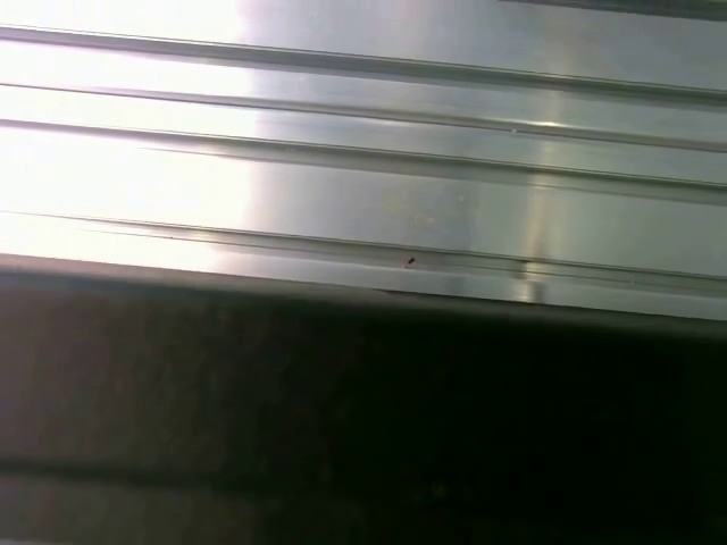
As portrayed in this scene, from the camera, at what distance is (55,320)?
0.189 metres

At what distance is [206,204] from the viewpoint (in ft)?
0.634

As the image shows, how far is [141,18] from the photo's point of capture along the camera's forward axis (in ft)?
0.618

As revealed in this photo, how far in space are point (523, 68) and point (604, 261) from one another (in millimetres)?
90

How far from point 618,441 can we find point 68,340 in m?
0.224

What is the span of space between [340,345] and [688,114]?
0.588ft

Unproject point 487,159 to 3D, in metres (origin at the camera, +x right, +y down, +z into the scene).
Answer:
(0.054, -0.051, 0.192)

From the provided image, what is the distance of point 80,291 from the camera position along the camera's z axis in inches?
7.47

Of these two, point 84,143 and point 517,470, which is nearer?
point 517,470

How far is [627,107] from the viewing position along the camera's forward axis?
0.192 meters

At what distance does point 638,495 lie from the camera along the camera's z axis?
0.539 feet

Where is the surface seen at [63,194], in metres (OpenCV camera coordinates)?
(-0.129, -0.036, 0.193)

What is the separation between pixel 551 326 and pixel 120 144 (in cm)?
19.1

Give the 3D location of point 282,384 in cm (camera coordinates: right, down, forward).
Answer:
(-3.3, 4.4, 18.7)

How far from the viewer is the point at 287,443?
0.609 ft

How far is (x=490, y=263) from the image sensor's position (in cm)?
19.3

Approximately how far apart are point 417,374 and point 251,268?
0.271 feet

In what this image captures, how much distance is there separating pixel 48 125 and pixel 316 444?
0.583ft

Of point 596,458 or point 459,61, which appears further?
point 459,61

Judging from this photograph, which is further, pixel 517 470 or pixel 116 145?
pixel 116 145

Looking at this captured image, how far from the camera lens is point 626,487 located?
164mm
